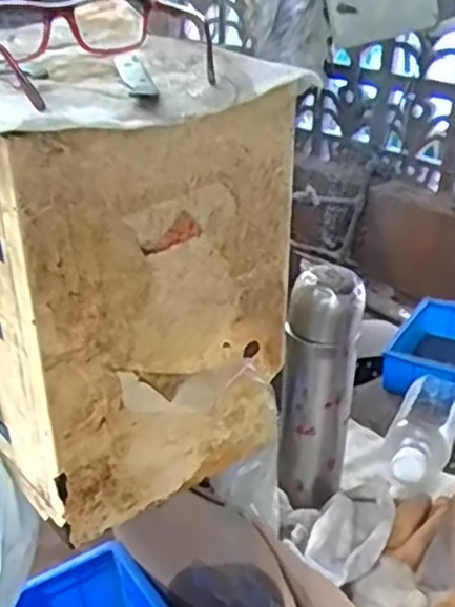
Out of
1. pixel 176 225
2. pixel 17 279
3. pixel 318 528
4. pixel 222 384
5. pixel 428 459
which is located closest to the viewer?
pixel 17 279

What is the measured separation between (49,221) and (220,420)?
0.727 feet

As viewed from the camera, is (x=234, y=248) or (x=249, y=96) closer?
(x=249, y=96)

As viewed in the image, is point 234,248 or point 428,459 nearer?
point 234,248

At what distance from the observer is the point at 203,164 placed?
1.500 ft

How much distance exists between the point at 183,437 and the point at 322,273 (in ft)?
0.645

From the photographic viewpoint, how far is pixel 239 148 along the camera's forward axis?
0.471 metres

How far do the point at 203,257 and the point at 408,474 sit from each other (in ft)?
1.149

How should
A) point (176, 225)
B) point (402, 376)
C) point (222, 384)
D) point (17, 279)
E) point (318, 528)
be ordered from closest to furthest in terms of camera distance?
point (17, 279)
point (176, 225)
point (222, 384)
point (318, 528)
point (402, 376)

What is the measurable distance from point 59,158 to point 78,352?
4.64 inches

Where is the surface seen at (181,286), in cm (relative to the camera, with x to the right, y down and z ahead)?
(-3.0, -1.1, 48.5)

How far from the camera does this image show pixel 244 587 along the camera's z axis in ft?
2.283

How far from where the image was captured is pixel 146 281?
46.4 centimetres

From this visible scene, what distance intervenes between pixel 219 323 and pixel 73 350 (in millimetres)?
116

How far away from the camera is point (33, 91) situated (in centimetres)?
39.9

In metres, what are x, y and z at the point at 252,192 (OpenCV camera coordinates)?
(0.016, -0.071, 0.494)

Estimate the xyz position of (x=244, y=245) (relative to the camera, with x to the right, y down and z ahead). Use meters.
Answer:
(0.011, -0.039, 0.508)

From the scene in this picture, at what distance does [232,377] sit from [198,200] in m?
0.142

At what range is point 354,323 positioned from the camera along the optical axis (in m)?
0.649

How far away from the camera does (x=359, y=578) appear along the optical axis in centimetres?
61.9

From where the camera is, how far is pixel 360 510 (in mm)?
644

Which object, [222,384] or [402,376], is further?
[402,376]

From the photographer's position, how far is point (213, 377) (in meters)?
0.533
